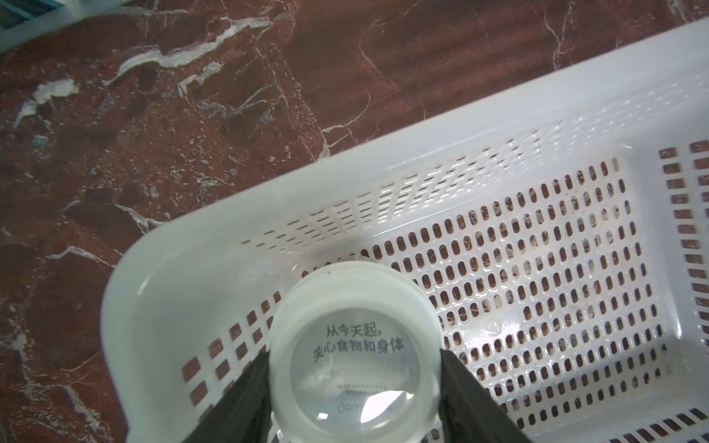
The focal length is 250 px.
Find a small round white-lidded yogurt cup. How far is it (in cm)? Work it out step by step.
Position in the image: (355, 364)
Opposite edges: (269, 351), (440, 351)
Size in the image = 440 − 269 = 171 px
Actual size ≈ 6.0 cm
Distance = focal length × actual size ÷ size in the image = 250 × 6.0 ÷ 171 = 8.8 cm
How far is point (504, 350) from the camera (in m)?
0.193
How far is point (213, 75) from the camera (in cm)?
18.5
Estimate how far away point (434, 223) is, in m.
0.186
